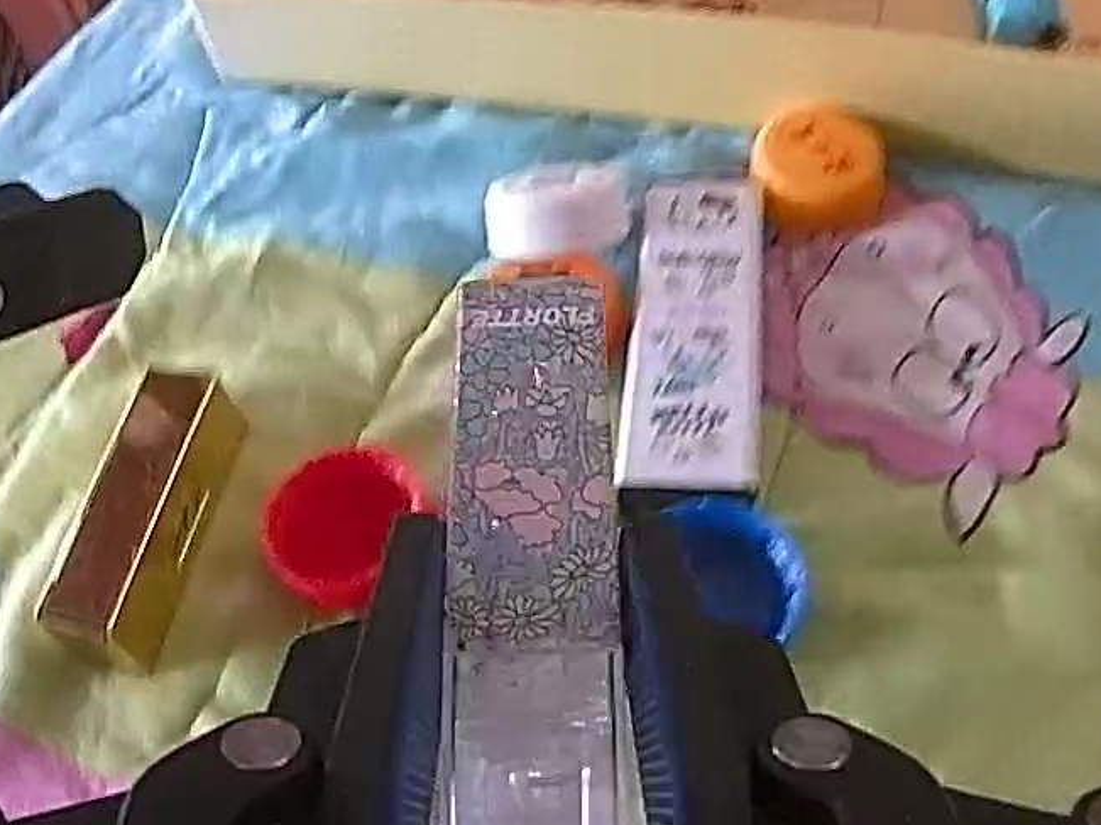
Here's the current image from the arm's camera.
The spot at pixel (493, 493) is 6.1cm above the tabletop.
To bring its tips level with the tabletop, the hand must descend 4.6cm.
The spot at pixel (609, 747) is 5.7cm above the tabletop.
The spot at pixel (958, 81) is 2.5cm above the tabletop.
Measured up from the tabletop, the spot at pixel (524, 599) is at 6.0cm.
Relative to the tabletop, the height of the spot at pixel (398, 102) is 0.0cm.
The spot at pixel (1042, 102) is 2.2cm above the tabletop.
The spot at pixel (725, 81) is 1.6cm above the tabletop.
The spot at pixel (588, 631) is 5.9cm above the tabletop.
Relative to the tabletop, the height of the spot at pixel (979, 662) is 0.0cm.
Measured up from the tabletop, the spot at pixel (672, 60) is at 2.0cm.
